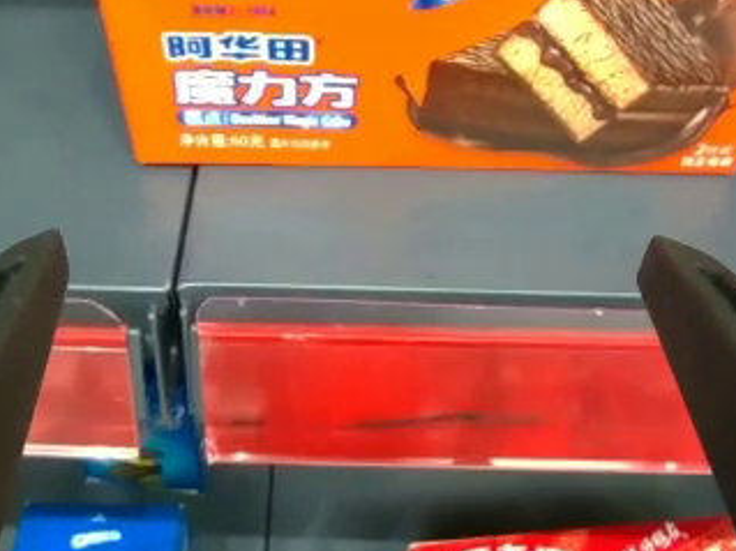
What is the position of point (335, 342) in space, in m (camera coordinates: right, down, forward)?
(-0.008, 0.017, 0.187)

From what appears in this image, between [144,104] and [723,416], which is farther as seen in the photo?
[144,104]

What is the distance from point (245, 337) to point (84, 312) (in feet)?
0.14

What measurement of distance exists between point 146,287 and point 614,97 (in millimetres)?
134

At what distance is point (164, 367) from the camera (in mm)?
202

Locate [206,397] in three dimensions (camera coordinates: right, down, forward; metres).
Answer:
(-0.042, 0.032, 0.194)

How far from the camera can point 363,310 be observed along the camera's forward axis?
0.19m

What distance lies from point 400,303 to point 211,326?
1.87 inches

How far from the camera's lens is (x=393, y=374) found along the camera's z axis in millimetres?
192

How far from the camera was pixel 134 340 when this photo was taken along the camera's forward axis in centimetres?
18.9

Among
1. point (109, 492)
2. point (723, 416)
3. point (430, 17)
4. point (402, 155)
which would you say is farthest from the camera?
point (109, 492)

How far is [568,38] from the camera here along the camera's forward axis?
193 millimetres

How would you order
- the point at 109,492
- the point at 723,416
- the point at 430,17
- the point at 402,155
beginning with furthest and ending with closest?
the point at 109,492 → the point at 402,155 → the point at 430,17 → the point at 723,416

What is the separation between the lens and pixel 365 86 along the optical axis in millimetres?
203

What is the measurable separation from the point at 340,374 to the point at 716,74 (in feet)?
0.41

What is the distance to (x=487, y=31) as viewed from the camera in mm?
192

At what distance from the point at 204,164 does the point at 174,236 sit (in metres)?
0.03

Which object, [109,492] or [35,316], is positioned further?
[109,492]

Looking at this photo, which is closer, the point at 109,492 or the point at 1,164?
the point at 1,164

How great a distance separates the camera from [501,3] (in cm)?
18.6

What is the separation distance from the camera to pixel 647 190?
0.735 feet

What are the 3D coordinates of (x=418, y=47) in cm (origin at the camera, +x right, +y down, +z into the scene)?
(1.3, -5.8, 19.5)

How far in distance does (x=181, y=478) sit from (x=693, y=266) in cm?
49.4
